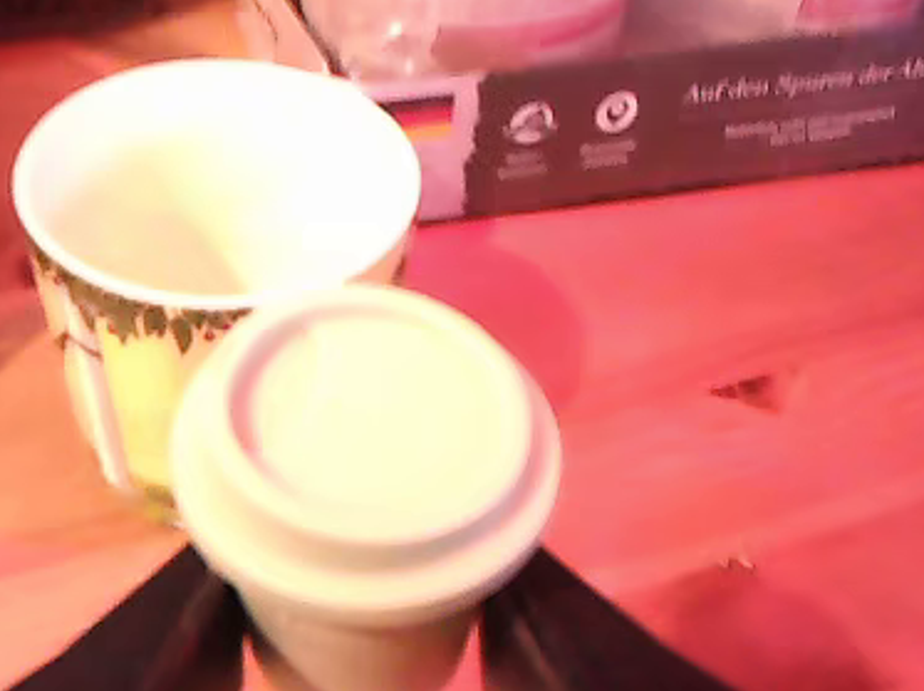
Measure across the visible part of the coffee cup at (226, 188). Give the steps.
Actual span ~ 8.5 cm
Edge pixels: (65, 355), (332, 79)
Span in pixels = sqrt((332 - 65)**2 + (355 - 79)**2) = 384 px
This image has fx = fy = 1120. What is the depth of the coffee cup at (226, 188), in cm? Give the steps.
Distance from the camera = focal length * actual span / span in pixels = 1120 * 8.5 / 384 = 24.8 cm
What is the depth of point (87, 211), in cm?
24.7
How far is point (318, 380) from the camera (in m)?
0.11
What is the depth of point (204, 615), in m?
0.10
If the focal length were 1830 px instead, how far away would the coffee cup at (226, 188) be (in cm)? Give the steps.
Distance from the camera = focal length * actual span / span in pixels = 1830 * 8.5 / 384 = 40.5 cm
